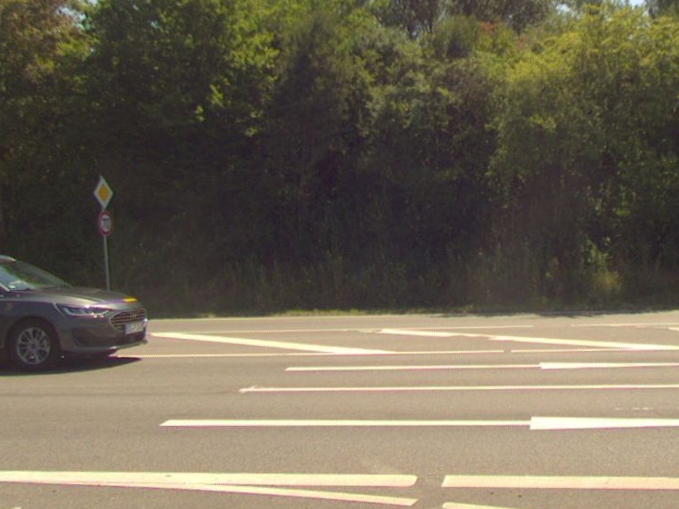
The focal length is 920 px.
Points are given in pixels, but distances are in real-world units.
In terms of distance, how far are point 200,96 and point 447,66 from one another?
660 cm

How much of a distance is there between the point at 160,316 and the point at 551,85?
11.4 m

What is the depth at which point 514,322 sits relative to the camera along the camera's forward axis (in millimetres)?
18035

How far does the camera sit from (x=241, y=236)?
25260 millimetres

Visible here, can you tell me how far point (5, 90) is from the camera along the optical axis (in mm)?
24198

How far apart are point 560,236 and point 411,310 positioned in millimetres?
4354

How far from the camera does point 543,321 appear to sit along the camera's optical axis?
60.0 ft

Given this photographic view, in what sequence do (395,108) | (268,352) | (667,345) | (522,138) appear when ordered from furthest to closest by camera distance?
(395,108) > (522,138) > (268,352) > (667,345)

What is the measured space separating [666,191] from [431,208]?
6.23 m

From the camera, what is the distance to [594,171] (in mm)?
22929

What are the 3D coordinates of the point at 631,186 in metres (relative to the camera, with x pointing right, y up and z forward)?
(7.64, 1.72, 23.52)

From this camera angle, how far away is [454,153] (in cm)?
2485

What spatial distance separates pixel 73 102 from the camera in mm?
23278

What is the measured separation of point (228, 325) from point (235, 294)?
4115mm

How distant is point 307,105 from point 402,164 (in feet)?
9.51

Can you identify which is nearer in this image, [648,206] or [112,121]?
[648,206]

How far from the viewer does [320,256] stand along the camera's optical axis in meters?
24.7

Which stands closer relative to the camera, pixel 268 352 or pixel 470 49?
pixel 268 352

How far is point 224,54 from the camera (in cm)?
2492

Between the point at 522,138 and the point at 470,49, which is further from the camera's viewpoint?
the point at 470,49

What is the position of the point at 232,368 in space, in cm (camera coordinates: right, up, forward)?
(-131, -136, 1165)

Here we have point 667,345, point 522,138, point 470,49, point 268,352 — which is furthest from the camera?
point 470,49

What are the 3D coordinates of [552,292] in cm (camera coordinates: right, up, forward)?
(521, -90, 2216)
